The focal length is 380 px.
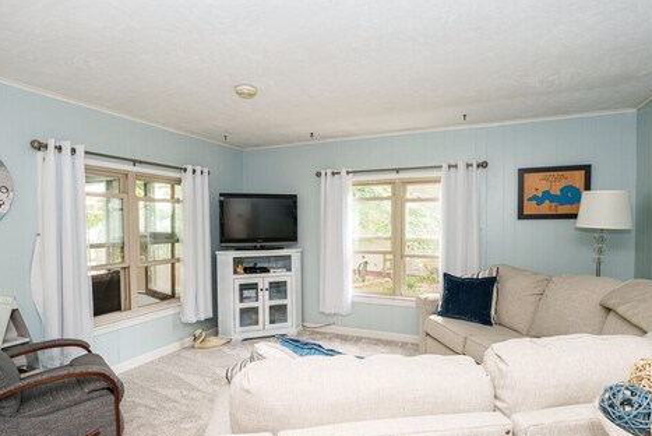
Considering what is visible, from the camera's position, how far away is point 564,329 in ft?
9.64

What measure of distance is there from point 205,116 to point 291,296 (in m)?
2.34

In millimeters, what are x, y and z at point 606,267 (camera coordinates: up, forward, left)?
(-467, 3781, -2673)

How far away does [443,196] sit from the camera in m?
4.21

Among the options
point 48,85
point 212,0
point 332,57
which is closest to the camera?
point 212,0

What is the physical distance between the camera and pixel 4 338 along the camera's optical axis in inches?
101

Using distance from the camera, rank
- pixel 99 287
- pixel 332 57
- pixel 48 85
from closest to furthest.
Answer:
pixel 332 57
pixel 48 85
pixel 99 287

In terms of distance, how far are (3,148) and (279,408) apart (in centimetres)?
288

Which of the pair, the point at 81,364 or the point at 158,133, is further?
the point at 158,133

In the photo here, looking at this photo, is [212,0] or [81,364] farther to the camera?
[81,364]

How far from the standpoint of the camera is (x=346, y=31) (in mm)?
1982

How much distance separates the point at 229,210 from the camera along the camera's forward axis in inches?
180

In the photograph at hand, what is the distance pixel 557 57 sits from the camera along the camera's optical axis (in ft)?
7.88

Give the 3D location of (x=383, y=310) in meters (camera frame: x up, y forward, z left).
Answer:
(-1.10, 4.62, -0.67)

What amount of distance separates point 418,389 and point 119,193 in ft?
11.3

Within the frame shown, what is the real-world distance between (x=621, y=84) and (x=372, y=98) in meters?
1.86

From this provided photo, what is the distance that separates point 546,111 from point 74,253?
14.3 ft

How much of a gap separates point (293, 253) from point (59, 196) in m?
2.56

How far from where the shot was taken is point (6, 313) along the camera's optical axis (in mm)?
2568

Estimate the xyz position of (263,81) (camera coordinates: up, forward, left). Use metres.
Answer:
(0.98, 2.69, 0.46)

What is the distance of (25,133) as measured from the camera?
9.07 feet

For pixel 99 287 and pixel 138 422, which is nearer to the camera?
pixel 138 422

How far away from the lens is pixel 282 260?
4835mm
